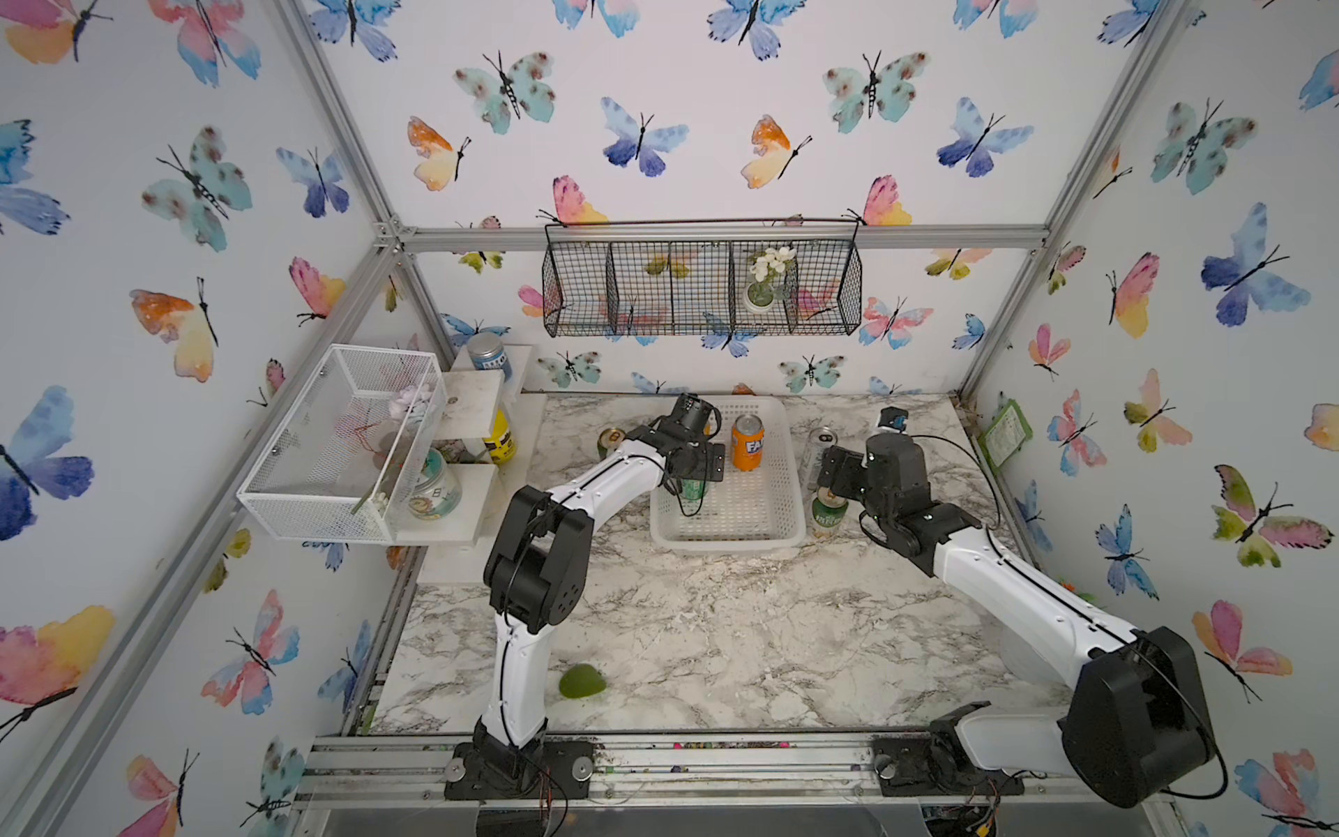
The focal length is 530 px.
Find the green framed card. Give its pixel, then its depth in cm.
(1010, 429), 110.3 cm
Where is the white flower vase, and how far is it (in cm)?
(770, 270), 90.9 cm
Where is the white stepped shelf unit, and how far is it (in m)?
(512, 394), 1.021 m
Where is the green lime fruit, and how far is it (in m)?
(586, 677), 0.821 m
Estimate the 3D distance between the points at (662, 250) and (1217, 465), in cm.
86.2
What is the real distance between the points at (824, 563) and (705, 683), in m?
0.305
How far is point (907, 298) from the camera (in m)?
1.081
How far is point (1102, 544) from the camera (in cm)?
86.2
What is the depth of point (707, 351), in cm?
117.2
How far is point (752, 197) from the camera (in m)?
0.920
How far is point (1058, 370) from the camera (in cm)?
96.9
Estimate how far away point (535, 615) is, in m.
0.544
